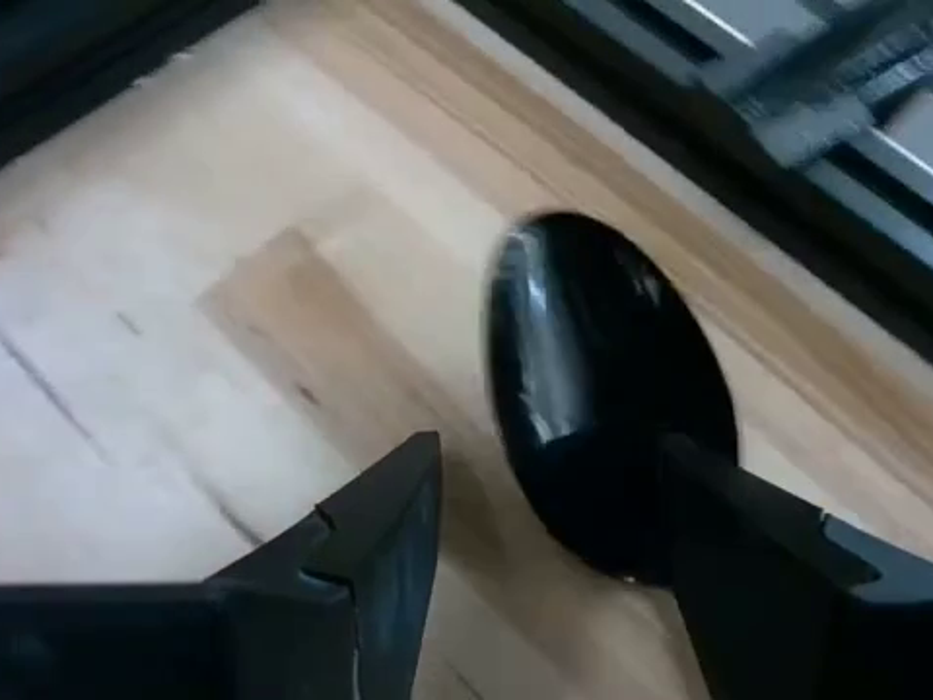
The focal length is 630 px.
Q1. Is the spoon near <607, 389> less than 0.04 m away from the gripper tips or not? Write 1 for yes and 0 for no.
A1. 1

